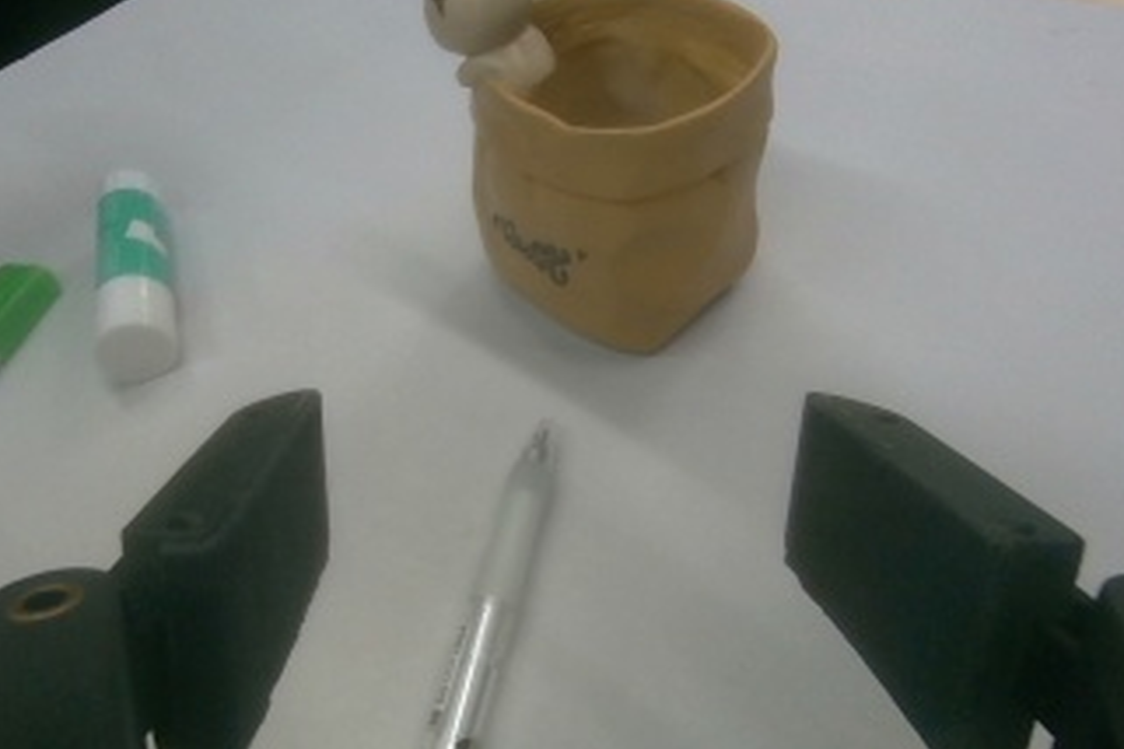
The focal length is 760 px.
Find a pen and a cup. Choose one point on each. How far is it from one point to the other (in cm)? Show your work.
Pen: at (484, 621), depth ≈ 17.3 cm
Cup: at (625, 162), depth ≈ 17.3 cm
Gap across the image ≈ 10.9 cm
Depth gap = 17.3 - 17.3 = 0.0 cm
Distance = sqrt(gap across the image^2 + depth gap^2) = sqrt(10.9^2 + 0.0^2) = 10.9 cm
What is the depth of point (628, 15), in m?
0.213
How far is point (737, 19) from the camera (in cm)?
19.2
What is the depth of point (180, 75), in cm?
39.2
